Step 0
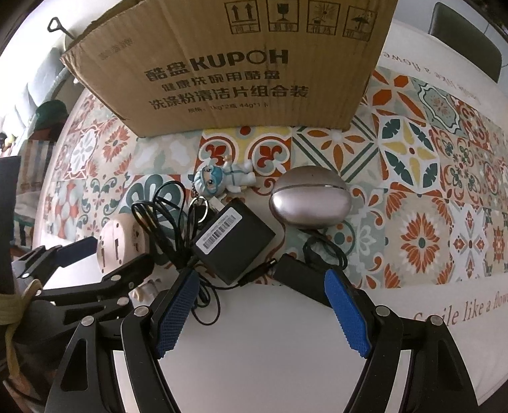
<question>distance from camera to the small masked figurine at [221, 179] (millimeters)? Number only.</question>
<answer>161</answer>
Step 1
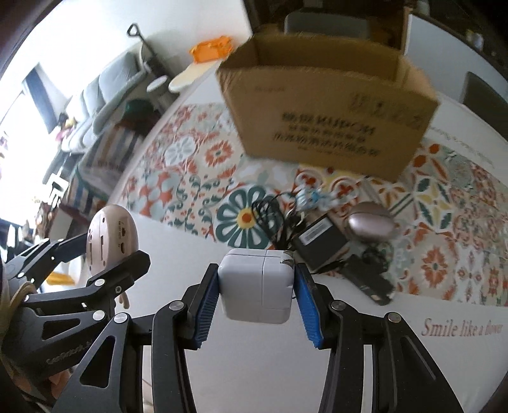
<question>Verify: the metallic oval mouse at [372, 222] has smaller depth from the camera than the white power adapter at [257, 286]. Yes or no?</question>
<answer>no</answer>
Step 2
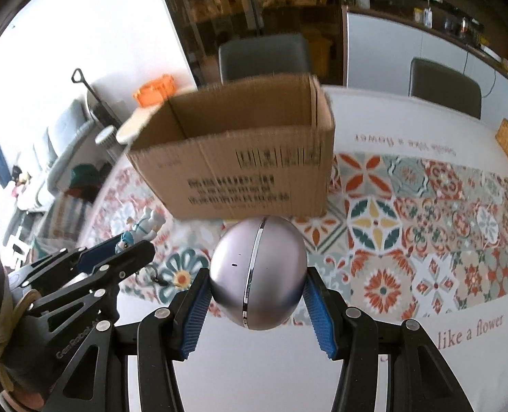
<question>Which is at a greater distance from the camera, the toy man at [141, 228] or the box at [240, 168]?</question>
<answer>box</answer>
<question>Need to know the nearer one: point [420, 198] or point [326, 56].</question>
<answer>point [420, 198]</answer>
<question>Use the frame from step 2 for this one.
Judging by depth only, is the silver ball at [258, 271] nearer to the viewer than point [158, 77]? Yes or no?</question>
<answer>yes</answer>
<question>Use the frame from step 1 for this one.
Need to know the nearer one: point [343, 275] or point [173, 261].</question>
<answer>point [343, 275]</answer>
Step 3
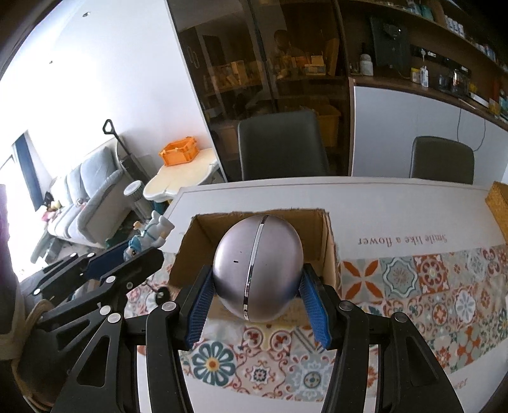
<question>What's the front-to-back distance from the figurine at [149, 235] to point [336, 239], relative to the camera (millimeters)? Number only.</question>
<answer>294</answer>
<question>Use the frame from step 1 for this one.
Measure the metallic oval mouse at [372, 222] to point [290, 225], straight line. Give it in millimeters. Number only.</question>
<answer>98</answer>
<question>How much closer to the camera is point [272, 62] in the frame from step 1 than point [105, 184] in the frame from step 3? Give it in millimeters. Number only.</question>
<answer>1206</answer>
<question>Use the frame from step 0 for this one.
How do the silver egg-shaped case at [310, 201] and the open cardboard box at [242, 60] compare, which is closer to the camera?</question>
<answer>open cardboard box</answer>
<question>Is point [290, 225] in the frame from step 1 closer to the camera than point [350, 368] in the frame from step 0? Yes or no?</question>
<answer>no</answer>
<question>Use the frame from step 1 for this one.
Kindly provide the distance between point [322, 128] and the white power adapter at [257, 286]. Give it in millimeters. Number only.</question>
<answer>179</answer>
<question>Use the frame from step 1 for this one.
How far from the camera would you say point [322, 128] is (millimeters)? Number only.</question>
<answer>191</answer>
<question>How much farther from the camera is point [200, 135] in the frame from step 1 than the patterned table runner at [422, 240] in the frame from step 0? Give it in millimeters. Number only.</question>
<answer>199</answer>
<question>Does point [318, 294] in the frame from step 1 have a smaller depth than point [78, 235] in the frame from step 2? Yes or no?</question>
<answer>yes</answer>
